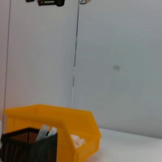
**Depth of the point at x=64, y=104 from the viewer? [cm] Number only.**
90.1

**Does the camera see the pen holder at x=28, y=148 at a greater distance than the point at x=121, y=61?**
Nope.

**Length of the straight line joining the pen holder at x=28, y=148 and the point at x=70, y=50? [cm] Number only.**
63.9

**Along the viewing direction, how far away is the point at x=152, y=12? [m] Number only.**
0.817

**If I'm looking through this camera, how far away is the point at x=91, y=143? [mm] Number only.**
495

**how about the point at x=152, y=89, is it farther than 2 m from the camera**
Nope.

